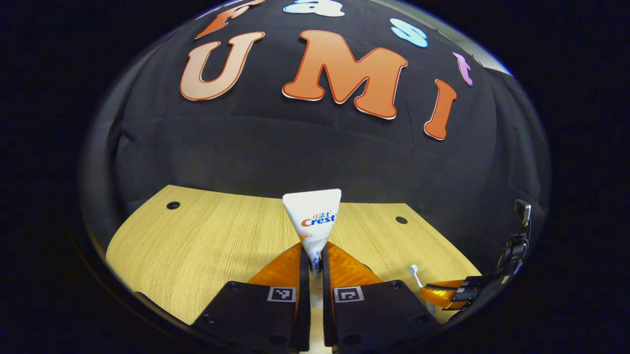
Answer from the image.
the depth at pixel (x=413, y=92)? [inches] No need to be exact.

It's roughly 17 inches from the lens.

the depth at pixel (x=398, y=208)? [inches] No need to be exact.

It's roughly 27 inches from the lens.

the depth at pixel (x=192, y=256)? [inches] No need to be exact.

It's roughly 10 inches from the lens.

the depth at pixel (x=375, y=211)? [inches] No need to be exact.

It's roughly 25 inches from the lens.

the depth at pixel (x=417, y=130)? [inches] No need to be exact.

It's roughly 20 inches from the lens.

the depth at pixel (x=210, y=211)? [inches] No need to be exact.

It's roughly 18 inches from the lens.

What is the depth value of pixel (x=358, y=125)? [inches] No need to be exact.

Roughly 19 inches from the viewpoint.

